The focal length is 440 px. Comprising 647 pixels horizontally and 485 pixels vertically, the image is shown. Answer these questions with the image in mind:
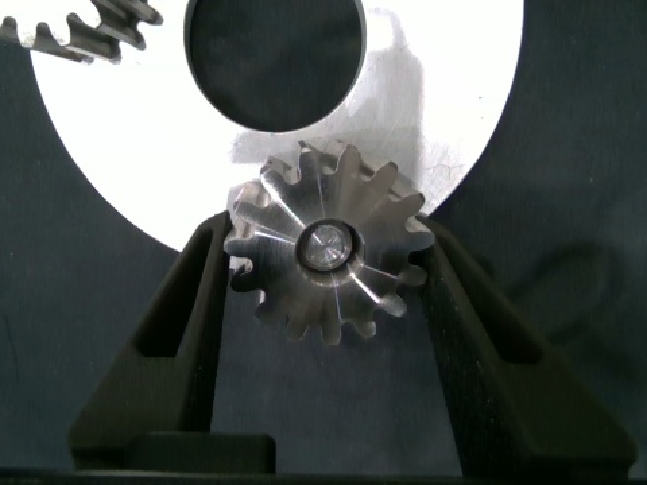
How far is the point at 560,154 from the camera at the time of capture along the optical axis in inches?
5.75

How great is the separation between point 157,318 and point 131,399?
0.061ft

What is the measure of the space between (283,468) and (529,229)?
12.7cm

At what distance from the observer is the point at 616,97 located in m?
0.143

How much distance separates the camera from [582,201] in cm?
15.2

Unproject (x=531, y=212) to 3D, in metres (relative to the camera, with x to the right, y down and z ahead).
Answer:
(0.068, -0.010, 0.151)

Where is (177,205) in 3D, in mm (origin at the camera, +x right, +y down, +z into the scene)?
(-45, -11, 130)

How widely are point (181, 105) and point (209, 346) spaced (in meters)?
0.073

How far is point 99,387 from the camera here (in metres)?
0.068

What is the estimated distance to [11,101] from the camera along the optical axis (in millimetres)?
123

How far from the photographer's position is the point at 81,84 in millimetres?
118

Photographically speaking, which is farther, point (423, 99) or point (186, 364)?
point (423, 99)

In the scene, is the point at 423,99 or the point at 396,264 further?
the point at 423,99

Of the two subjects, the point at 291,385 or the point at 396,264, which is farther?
the point at 291,385

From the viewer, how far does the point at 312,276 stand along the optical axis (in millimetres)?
103

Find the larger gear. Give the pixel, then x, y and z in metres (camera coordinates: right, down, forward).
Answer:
(324,245), at (0.000, 0.001, 0.103)

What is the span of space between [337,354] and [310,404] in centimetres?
2.3

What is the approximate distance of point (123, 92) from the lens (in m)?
0.120

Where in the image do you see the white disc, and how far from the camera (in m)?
[445, 81], 0.129 m
